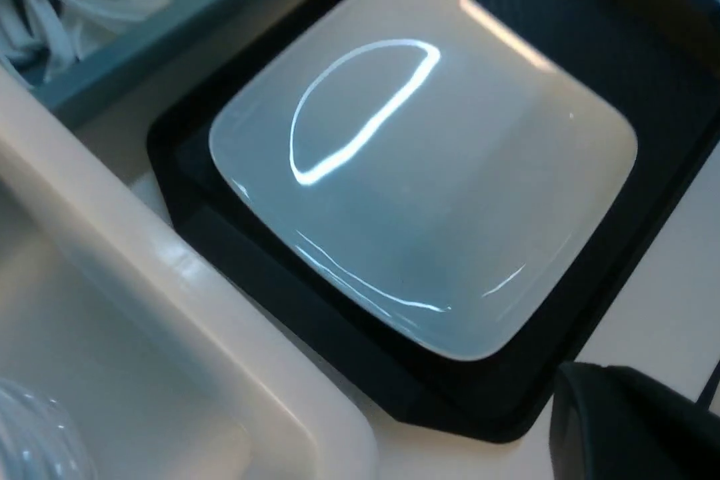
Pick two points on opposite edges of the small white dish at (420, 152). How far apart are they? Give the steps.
Physical size ≈ 24.8 cm
Edges: (283, 52), (567, 267)
Size in the image = √((567 - 283)² + (267 - 52)²) = 356 px
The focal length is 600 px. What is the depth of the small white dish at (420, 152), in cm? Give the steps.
Distance from the camera = focal length × physical size / size in the image = 600 × 24.8 / 356 = 41.8 cm
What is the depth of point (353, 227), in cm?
39.4
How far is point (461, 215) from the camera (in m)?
0.411
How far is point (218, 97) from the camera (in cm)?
40.4
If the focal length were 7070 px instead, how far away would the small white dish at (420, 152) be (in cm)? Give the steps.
Distance from the camera = focal length × physical size / size in the image = 7070 × 24.8 / 356 = 492.5 cm
